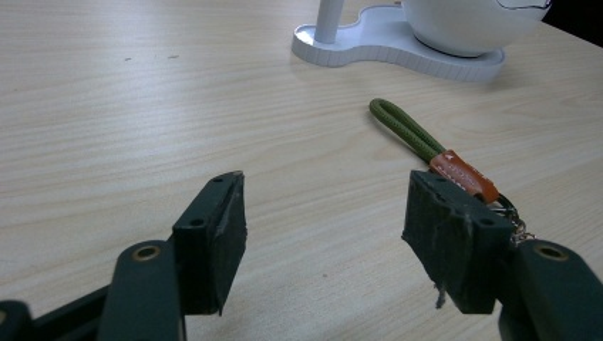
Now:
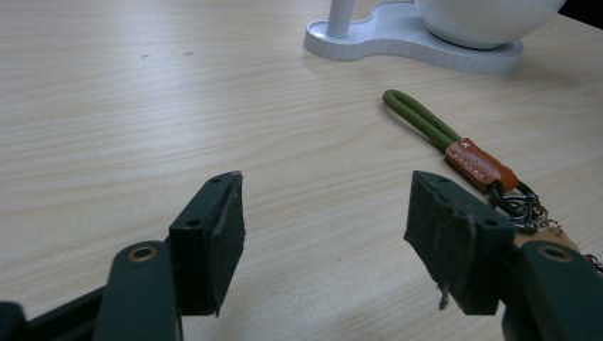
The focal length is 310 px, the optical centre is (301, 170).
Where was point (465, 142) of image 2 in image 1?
[449, 154]
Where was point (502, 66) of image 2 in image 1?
[486, 74]
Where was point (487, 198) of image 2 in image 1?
hidden
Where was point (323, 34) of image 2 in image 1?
[311, 39]
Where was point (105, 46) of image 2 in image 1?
[86, 47]
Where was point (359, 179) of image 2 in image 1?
[345, 192]
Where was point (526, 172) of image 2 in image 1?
[507, 183]
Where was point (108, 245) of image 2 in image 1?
[89, 264]
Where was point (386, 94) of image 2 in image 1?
[372, 103]
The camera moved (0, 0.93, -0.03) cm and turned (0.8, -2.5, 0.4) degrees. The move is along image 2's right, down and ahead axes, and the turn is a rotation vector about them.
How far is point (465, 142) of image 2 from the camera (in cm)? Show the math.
Same point in image 1: (449, 154)
Lens distortion: small
With the camera's turn undone = (449, 154) rotated by (-0.8, 2.5, -0.4) degrees = (466, 157)
Parallax in y = 157 - 142 = 15 px
Pixels from centre = 157 - 170 = -13 px
Depth = (focal length * move down - pixels from centre * move ahead) / parallax = (310 * 0.93 - (-13) * (-0.03)) / 15 = (288.3 - 0.39) / 15 = 287.91 / 15 = 19.2 cm
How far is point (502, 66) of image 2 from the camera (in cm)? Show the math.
Same point in image 1: (486, 74)
Lens distortion: small
With the camera's turn undone = (486, 74) rotated by (-0.8, 2.5, -0.4) degrees = (503, 75)
Parallax in y = 75 - 66 = 9 px, too small to triangulate
Estimated depth: about 30.1 cm
